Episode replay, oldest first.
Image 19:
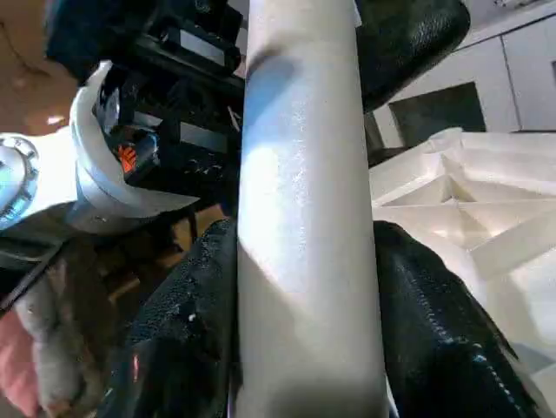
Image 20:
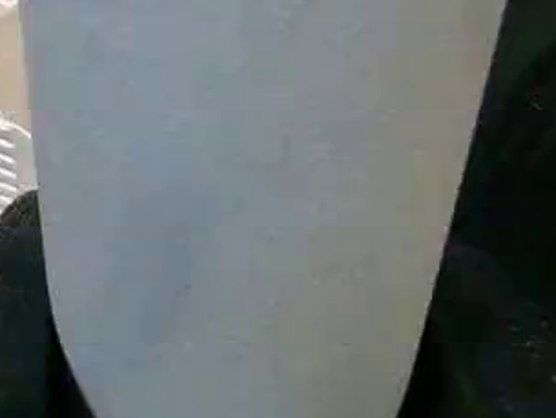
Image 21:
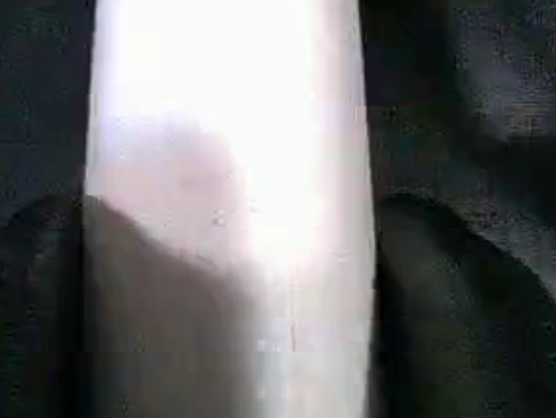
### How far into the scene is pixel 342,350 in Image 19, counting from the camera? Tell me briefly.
Its depth is about 7.5 centimeters.

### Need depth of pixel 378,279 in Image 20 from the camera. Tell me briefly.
About 6.3 centimeters from the camera.

